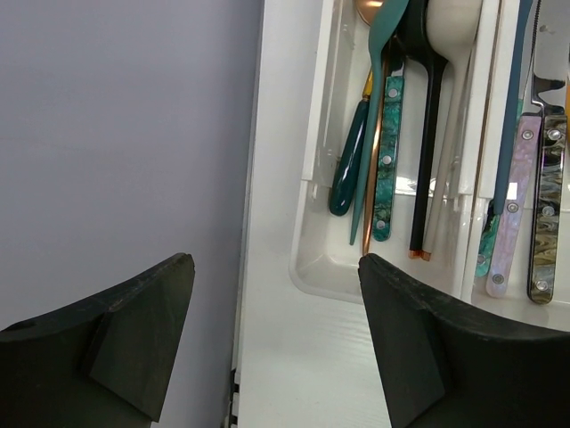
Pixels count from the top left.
How far sideways must you move the gripper to be aligned with the teal spoon seen at [388, 15]? Answer in a sentence.
Laterally, the teal spoon seen at [388, 15] lies away from the gripper tips by 0.070 m to the right.

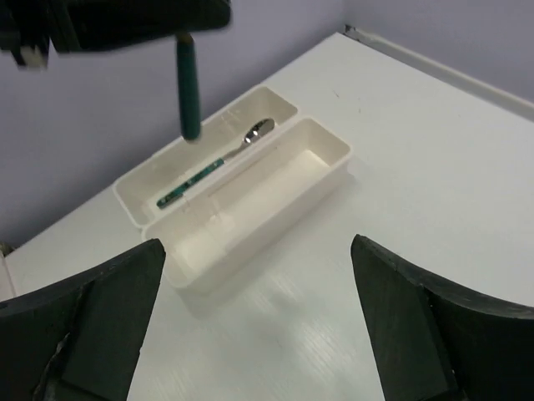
How far sideways must you move the gripper to be aligned with the dark teal handle seen at [186, 58]? Answer in a sentence.
Laterally, the dark teal handle seen at [186, 58] lies away from the gripper tips by 0.045 m to the left.

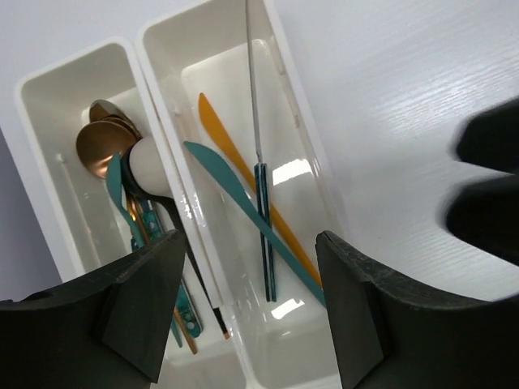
How far sideways must you move the gripper to be aligned with the gold utensil seen at [213, 126]? Answer in a sentence.
Laterally, the gold utensil seen at [213, 126] lies away from the gripper tips by 0.034 m to the left.

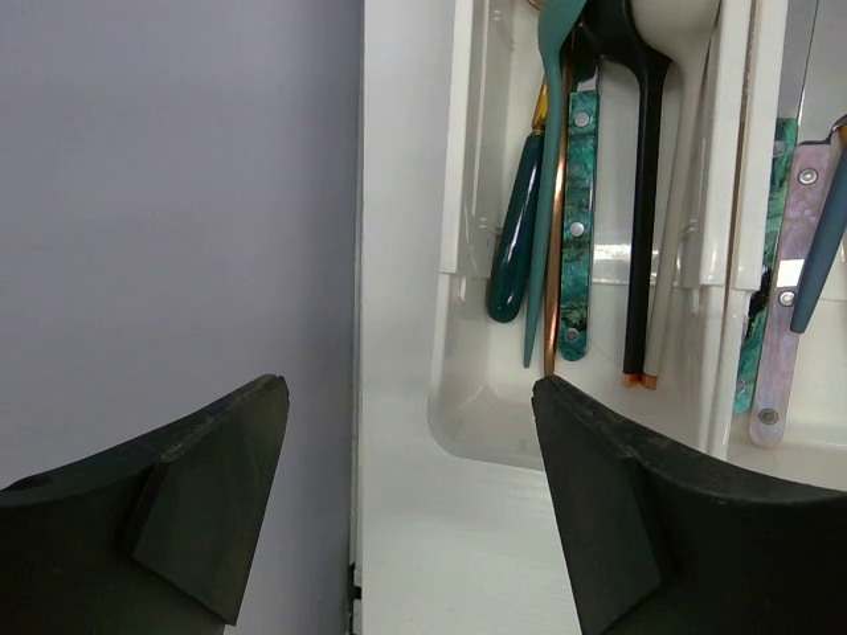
How far sideways must you move the gripper to be aligned with the teal spoon seen at [560, 25]? Answer in a sentence.
Laterally, the teal spoon seen at [560, 25] lies away from the gripper tips by 0.058 m to the right.

